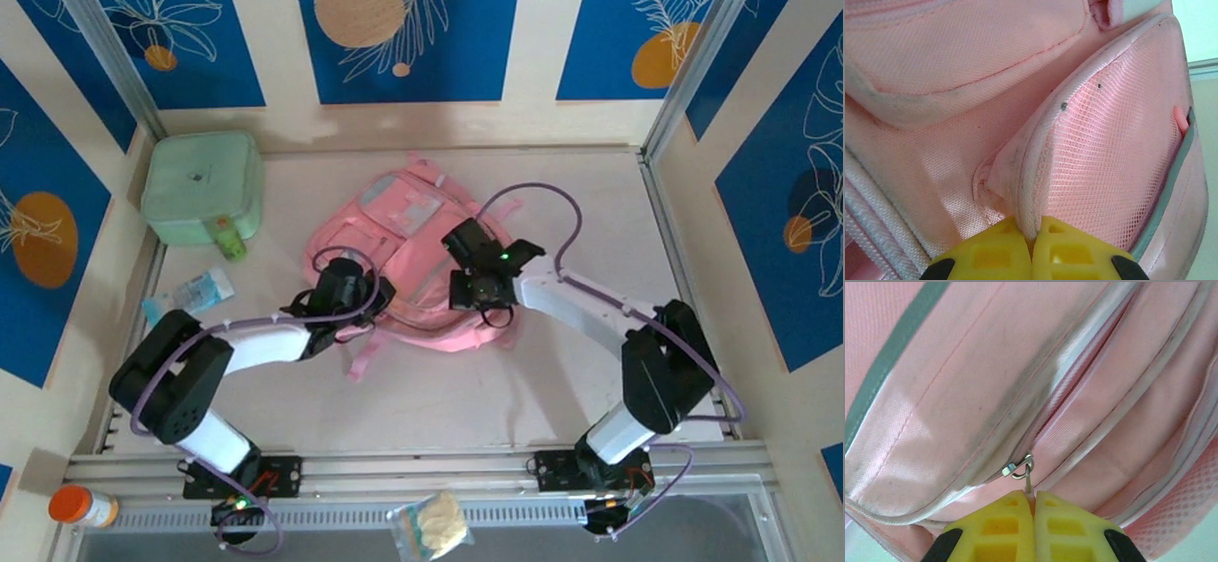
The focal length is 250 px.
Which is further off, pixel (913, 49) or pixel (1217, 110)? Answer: Pixel (1217, 110)
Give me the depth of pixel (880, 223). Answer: Roughly 7.5 cm
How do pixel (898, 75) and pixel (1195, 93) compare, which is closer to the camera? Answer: Pixel (898, 75)
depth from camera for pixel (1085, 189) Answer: Roughly 11.1 cm
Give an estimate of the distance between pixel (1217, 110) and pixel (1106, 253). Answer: Roughly 73.7 cm
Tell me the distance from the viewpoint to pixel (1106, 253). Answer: Roughly 6.5 cm
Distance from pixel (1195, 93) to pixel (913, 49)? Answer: Roughly 77.8 cm
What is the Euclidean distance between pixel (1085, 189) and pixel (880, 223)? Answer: Roughly 7.9 cm
